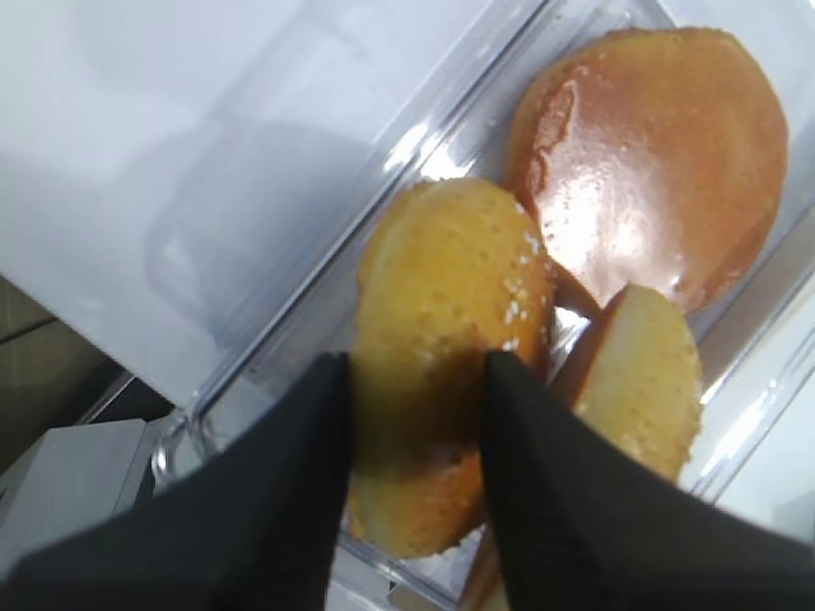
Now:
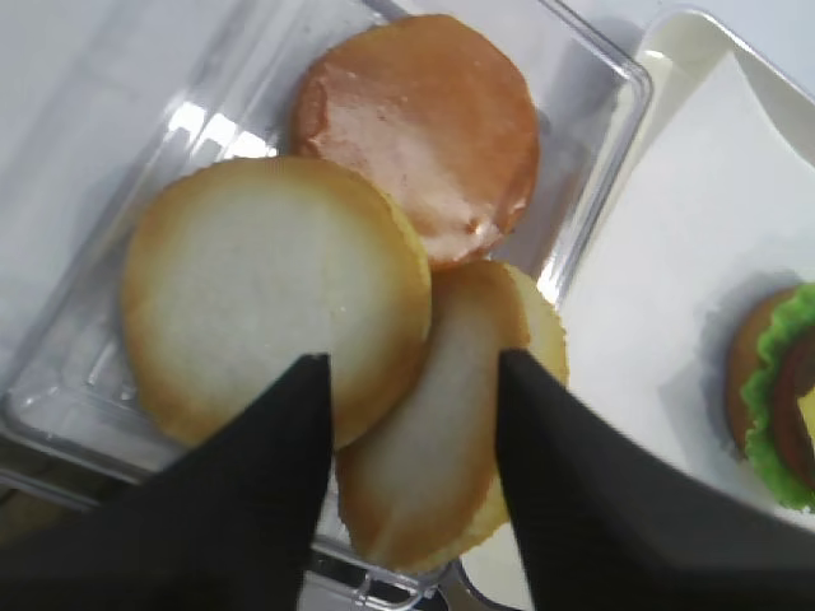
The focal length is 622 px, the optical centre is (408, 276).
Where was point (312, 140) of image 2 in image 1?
[545, 155]
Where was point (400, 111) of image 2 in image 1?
[647, 139]
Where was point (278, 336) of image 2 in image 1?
hidden
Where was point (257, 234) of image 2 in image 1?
hidden
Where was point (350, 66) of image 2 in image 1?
[609, 75]
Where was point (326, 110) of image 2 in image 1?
[569, 122]
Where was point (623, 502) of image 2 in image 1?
on the gripper
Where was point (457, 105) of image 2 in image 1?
[710, 145]
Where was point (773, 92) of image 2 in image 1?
out of view
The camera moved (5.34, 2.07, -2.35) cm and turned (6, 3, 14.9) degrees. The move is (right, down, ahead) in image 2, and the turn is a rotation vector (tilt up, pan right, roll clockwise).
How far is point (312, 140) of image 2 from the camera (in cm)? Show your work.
In image 1: (545, 155)
Lens distortion: small
With the camera's turn undone = (545, 155) rotated by (-6, -3, -14.9) degrees = (483, 196)
Shift in x = 483 - 312 = 171 px
Pixels from centre = 483 - 408 = 75 px
Depth = (focal length * move right - pixels from centre * move ahead) / shift = (622 * 5.34 - 75 * (-2.35)) / 171 = (3321.48 - (-176.25)) / 171 = 3497.73 / 171 = 20.5 cm
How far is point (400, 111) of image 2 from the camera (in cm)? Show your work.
In image 1: (647, 139)
Lens distortion: small
With the camera's turn undone = (647, 139) rotated by (-6, -3, -14.9) degrees = (573, 157)
Shift in x = 573 - 400 = 173 px
Pixels from centre = 573 - 408 = 165 px
Depth = (focal length * move right - pixels from centre * move ahead) / shift = (622 * 5.34 - 165 * (-2.35)) / 173 = (3321.48 - (-387.75)) / 173 = 3709.23 / 173 = 21.4 cm
